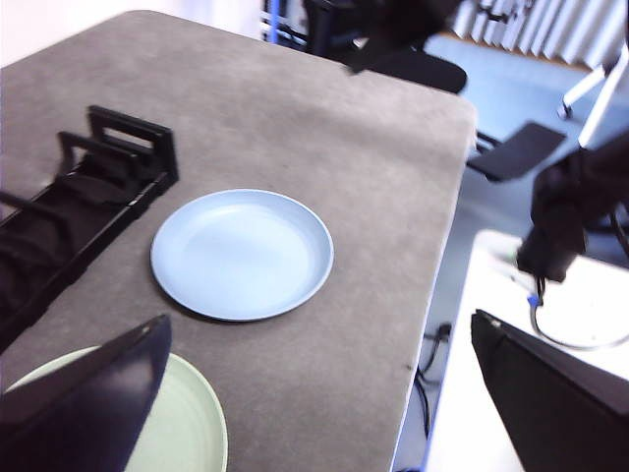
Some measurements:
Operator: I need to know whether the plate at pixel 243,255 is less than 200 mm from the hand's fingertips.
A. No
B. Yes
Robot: A
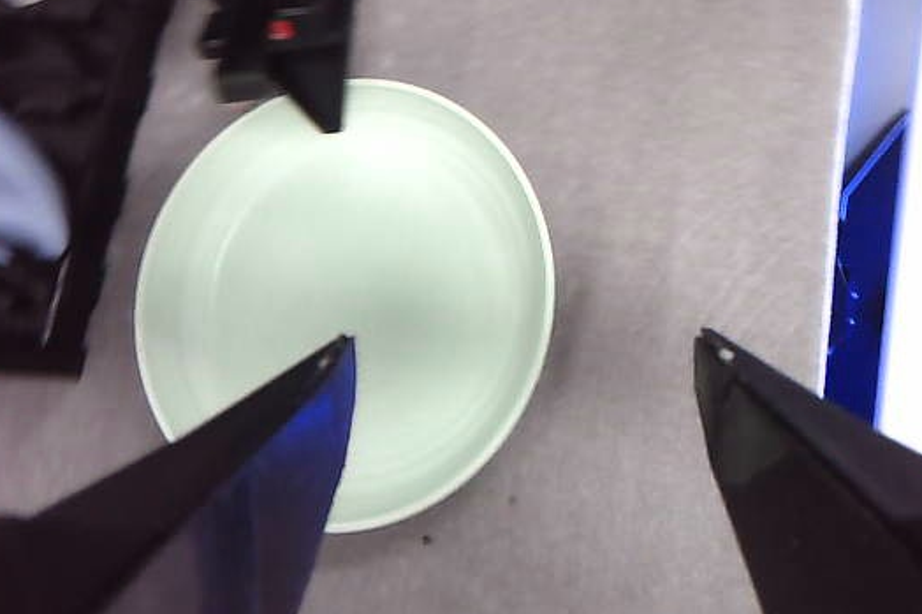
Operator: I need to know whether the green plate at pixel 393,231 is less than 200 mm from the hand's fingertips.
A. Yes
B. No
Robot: B
